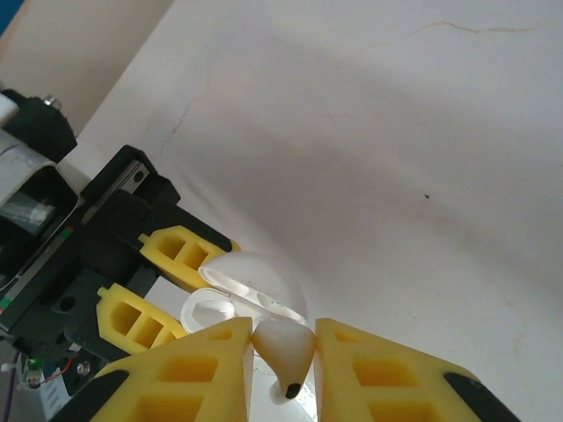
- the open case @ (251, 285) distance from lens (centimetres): 12.6
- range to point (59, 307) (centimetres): 13.4
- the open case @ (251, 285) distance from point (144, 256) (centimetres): 5.2
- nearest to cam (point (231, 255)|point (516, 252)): point (231, 255)
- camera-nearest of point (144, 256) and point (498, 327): point (144, 256)
